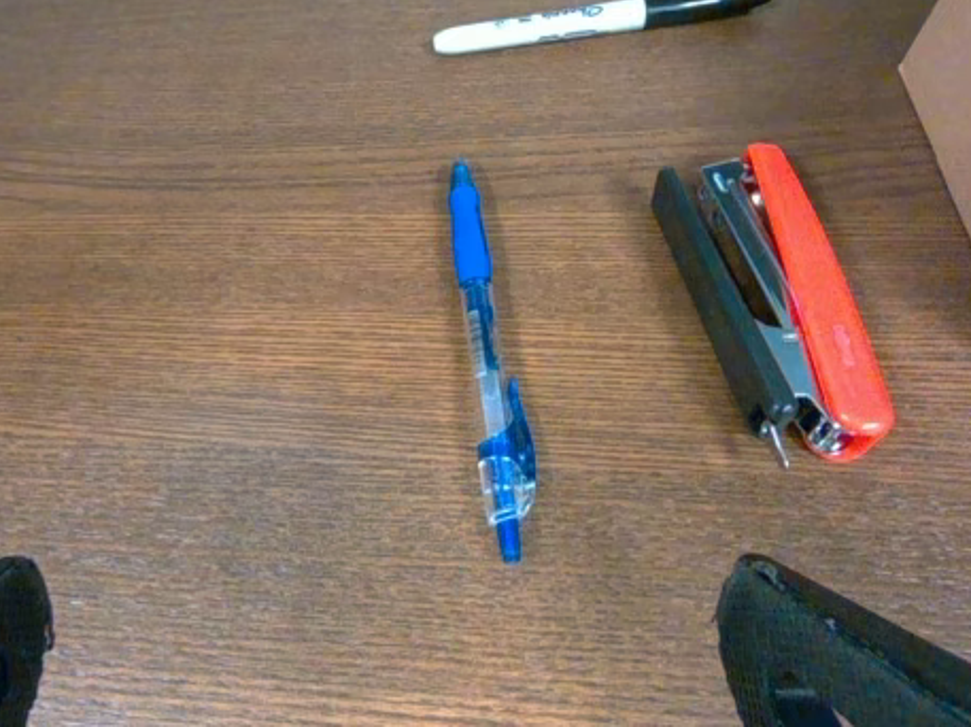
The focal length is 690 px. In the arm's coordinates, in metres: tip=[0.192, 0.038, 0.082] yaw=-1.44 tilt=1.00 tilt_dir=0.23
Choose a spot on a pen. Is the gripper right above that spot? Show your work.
Pen: pixel (485, 360)
Spot straight below the gripper: (442, 667)
Gap right in the picture: about 0.016 m
Gap up in the picture: about 0.085 m
Picture right, in the arm's axes = (cos(yaw), sin(yaw)) = (cos(-1.44), sin(-1.44)) = (0.130, -0.991)
Picture up, in the arm's axes = (-sin(yaw), cos(yaw)) = (0.991, 0.130)
Move = gap right * picture right + gap up * picture up = 0.016 * (0.130, -0.991) + 0.085 * (0.991, 0.130) = (0.086, -0.005) m
Target = tip + move = (0.192, 0.038) + (0.086, -0.005) = (0.278, 0.033) m
Distance to move = sqrt(0.086^2 + (-0.005)^2) = 0.086 m
Lined up (within 0.02 m)? 0.086 >= 0.02, so no
